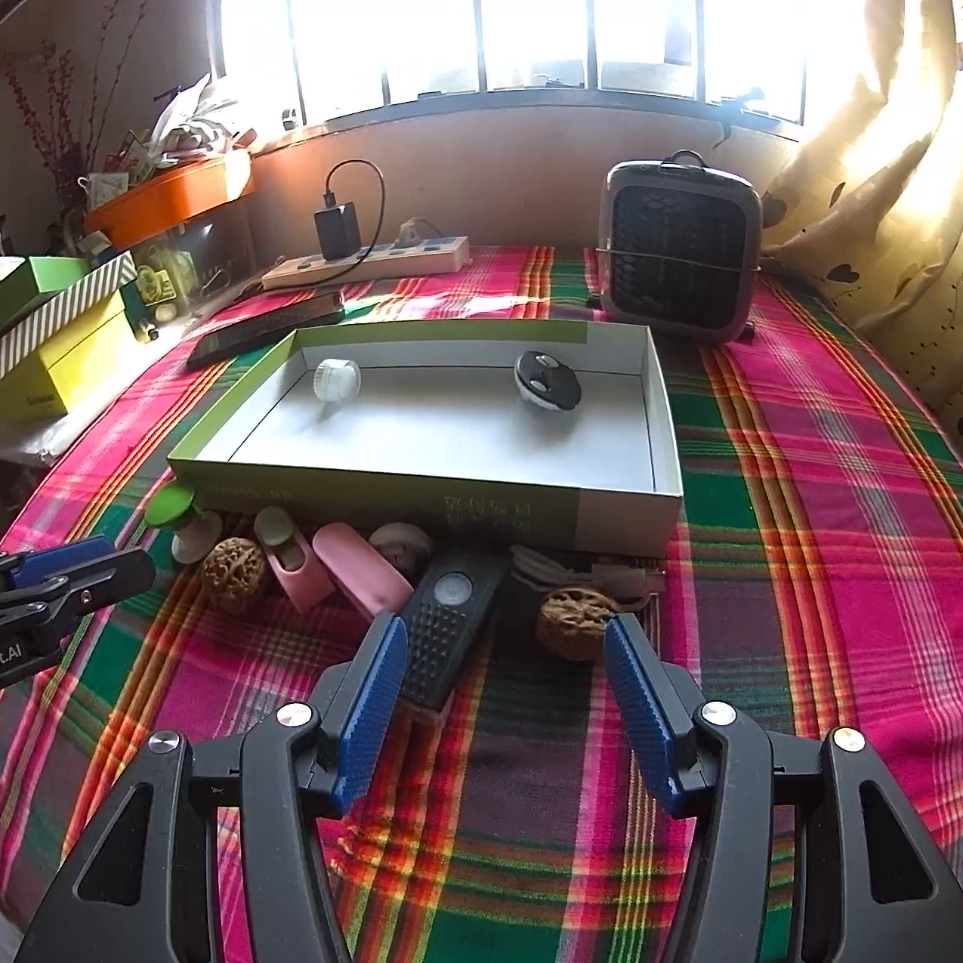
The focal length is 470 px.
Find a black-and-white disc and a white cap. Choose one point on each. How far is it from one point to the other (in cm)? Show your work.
Black-and-white disc: at (547, 381), depth ≈ 24.8 cm
White cap: at (336, 378), depth ≈ 26.2 cm
Gap across the image ≈ 12.5 cm
Depth gap = 26.2 − 24.8 = 1.4 cm
Straight-line distance = √(gap across the image² + depth gap²) = √(12.5² + 1.4²) = 12.6 cm
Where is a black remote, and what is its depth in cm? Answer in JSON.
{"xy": [447, 627], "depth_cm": 14.4}
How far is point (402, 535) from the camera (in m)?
0.172
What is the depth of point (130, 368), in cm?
40.8
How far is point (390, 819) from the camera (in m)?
0.119
